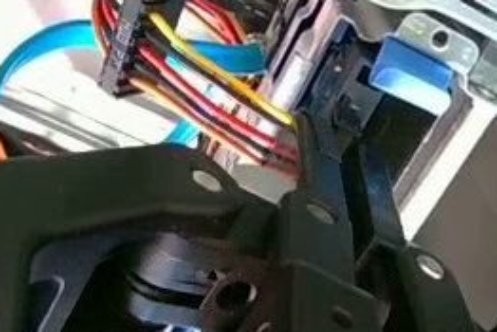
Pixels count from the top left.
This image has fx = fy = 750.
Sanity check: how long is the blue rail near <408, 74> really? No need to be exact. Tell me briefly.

17 millimetres.

